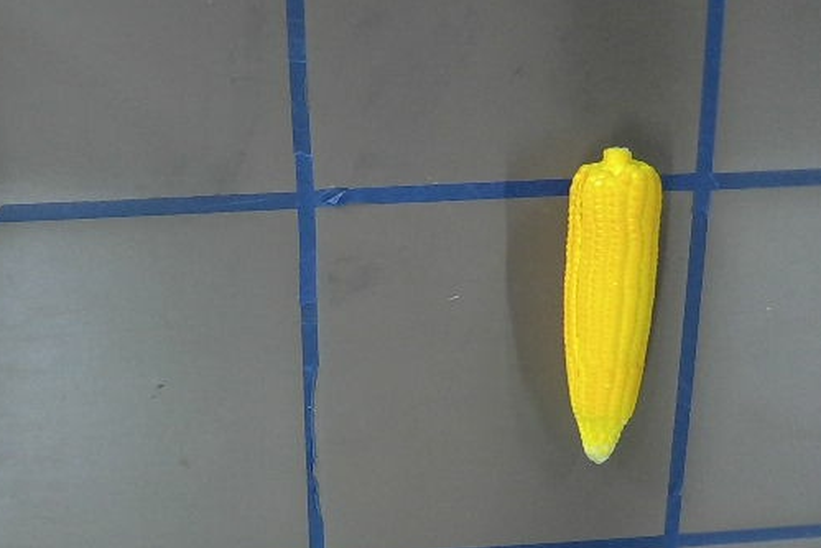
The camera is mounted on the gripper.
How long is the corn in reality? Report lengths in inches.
around 7.4 inches
